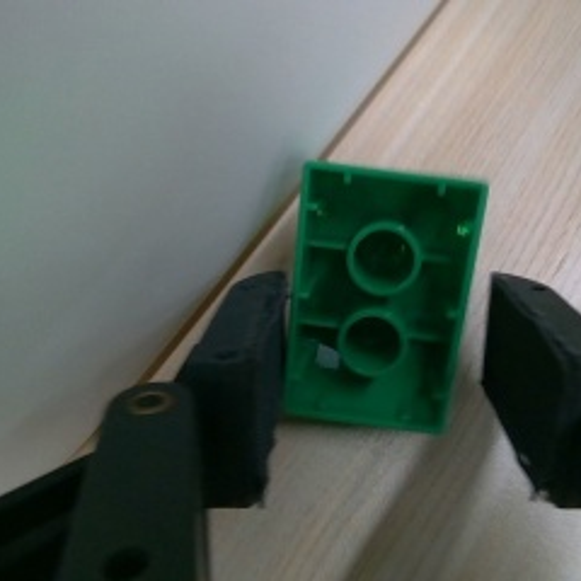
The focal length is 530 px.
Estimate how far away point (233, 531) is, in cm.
10.1
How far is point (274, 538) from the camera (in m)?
0.100
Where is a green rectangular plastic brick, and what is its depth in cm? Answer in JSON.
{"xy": [388, 223], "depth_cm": 8.8}
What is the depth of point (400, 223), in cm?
9.0
